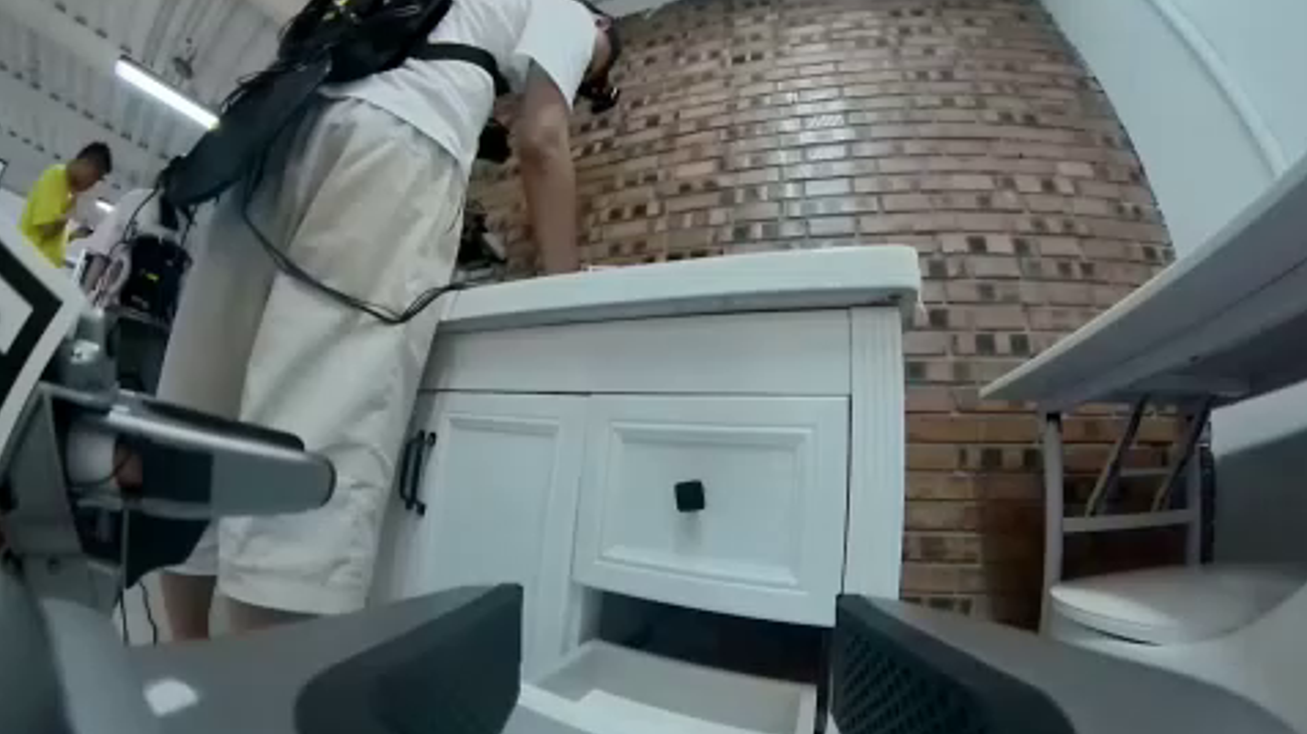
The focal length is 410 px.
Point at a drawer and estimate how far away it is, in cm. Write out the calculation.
Pixel: (708, 499)
Edges: (705, 607), (721, 399)
Span in pixels = sqrt((721 - 705)^2 + (607 - 399)^2) = 209 px
Real span: about 20.6 cm
Distance = focal length * real span / span in pixels = 410 * 20.6 / 209 = 40.4 cm
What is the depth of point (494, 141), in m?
0.73
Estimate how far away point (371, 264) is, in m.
0.43
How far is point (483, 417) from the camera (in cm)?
53.0
